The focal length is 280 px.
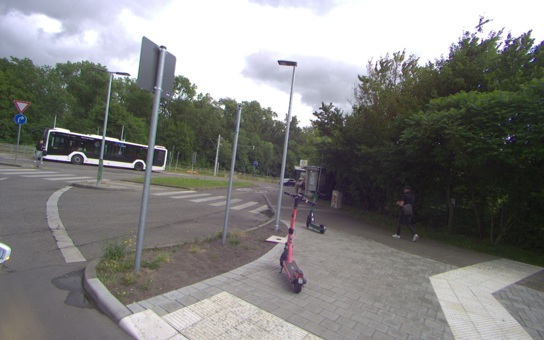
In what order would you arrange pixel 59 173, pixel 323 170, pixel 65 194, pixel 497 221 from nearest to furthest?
pixel 65 194 < pixel 497 221 < pixel 59 173 < pixel 323 170

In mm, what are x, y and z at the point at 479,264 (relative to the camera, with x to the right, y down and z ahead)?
(4917, 1994, 6654)

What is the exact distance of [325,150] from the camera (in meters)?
16.0

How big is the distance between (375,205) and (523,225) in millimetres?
8813

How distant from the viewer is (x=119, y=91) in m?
75.3

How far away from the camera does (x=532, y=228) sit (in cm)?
937

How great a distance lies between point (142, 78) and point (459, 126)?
30.5 ft

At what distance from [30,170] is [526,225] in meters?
23.7

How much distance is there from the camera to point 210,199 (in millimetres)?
15465

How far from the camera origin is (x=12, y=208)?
266 inches

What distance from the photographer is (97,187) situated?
12.3m

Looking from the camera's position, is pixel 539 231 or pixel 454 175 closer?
pixel 539 231

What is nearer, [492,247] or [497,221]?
[492,247]

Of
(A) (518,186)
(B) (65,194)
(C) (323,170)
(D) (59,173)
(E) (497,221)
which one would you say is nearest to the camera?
(A) (518,186)

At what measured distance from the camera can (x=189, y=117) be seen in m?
77.4

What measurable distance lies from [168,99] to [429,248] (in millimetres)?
8275

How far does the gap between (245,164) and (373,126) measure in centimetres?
6353

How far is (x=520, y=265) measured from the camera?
284 inches

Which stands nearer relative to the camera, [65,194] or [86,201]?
[86,201]

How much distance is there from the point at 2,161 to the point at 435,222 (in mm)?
28146

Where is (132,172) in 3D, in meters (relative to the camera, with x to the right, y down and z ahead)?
(-13.96, -0.48, 27.78)

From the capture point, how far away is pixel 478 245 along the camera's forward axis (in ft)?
30.8

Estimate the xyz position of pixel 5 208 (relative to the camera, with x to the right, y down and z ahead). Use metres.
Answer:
(-6.39, 0.72, 6.68)
